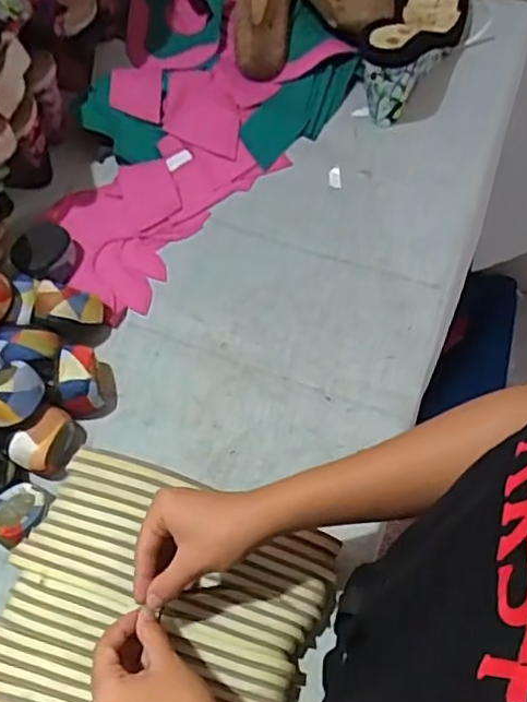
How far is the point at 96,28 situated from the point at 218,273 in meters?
0.308

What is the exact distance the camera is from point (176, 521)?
0.443 metres

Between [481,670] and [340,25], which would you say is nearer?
[481,670]

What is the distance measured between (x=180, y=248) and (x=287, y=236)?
0.368ft

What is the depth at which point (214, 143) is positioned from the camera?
2.581 feet

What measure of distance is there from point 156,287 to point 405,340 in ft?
0.855

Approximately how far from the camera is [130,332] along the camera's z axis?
2.297ft

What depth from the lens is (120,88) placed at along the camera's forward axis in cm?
80.5

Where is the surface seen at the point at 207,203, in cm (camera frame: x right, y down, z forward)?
(-5.7, -14.3, 76.8)

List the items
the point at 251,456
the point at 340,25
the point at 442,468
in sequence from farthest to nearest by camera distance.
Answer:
the point at 340,25 → the point at 251,456 → the point at 442,468

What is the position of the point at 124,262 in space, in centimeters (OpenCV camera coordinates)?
(-14.2, -7.9, 73.4)

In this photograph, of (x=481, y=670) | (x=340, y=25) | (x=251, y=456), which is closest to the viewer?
(x=481, y=670)

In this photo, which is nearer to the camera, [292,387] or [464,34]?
[292,387]

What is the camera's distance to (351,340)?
66.7 centimetres

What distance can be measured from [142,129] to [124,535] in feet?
1.535

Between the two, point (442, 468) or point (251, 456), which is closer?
point (442, 468)

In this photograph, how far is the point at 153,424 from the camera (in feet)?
2.118

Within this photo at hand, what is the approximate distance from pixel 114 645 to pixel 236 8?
0.706m

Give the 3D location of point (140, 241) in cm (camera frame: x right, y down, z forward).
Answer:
(-12.7, -10.1, 74.8)

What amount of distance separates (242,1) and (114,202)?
255mm

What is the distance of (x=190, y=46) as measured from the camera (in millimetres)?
873

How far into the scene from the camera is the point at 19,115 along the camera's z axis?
2.349ft

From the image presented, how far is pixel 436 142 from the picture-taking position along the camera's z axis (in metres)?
0.786
